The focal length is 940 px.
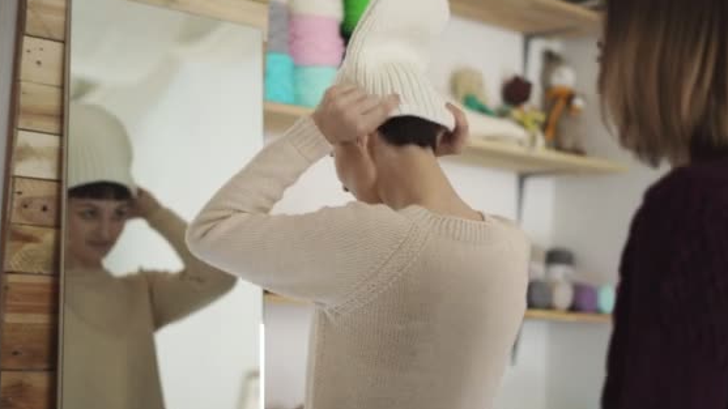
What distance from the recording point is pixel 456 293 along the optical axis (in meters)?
1.10

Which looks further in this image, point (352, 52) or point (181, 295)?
point (181, 295)

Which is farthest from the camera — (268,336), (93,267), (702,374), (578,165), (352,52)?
(578,165)

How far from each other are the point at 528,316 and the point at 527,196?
0.41 meters

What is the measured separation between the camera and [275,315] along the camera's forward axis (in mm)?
2103

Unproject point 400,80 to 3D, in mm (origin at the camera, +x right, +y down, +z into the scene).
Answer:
(48, -163, 1234)

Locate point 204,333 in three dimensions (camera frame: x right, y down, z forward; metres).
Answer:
(-0.29, 0.24, 1.71)

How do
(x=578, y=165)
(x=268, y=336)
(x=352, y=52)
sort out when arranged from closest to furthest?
(x=352, y=52)
(x=268, y=336)
(x=578, y=165)

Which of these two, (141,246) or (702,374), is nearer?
(702,374)

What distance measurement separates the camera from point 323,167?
7.10 ft

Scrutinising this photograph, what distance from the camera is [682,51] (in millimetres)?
795

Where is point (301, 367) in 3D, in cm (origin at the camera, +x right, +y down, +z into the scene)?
(-14, 37, 213)

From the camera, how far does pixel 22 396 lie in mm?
1535

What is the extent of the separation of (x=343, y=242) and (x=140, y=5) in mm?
852

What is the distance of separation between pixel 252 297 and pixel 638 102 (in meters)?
1.09

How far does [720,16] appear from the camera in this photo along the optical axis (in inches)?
31.3

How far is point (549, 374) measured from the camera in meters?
2.64

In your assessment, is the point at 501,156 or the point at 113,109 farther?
the point at 501,156

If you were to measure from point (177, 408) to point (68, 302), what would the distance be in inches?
10.8

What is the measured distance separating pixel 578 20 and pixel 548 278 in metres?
0.70

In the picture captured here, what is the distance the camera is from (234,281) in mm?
1760

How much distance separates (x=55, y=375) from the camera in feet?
5.13

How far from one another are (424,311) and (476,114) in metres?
1.26
